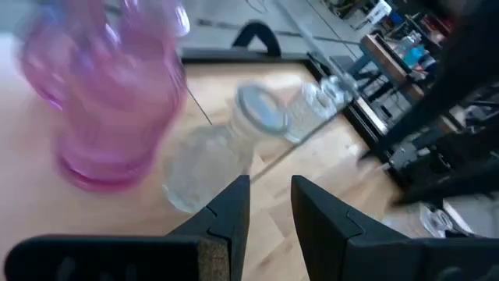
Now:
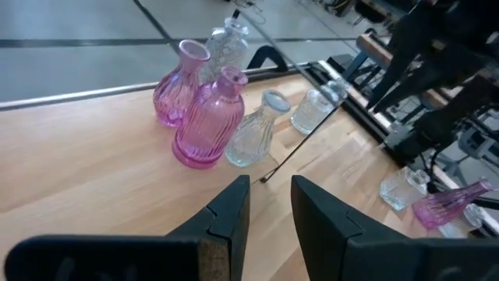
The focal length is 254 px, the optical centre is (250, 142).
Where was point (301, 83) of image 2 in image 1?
[295, 75]
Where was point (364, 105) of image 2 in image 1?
[368, 114]
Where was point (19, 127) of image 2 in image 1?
out of view
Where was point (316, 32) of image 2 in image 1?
[317, 30]
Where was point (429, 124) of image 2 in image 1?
[451, 147]
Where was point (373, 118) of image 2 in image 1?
[379, 131]
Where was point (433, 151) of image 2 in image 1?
[448, 180]
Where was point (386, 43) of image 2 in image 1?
[391, 48]
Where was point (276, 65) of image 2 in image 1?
[266, 48]
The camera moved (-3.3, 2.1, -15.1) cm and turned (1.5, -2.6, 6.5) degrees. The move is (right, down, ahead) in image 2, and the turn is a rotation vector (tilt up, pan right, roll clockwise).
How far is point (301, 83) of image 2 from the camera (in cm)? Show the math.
Same point in image 1: (295, 75)
Lens distortion: small
With the camera's turn undone = (295, 75) rotated by (-1.5, 2.6, -6.5) degrees = (299, 76)
Disparity in y = 76 − 83 = -7 px, too small to triangulate
Estimated depth ≈ 71.7 cm
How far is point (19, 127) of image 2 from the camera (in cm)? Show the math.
Same point in image 1: out of view, so can't triangulate
Estimated depth ≈ 25.3 cm
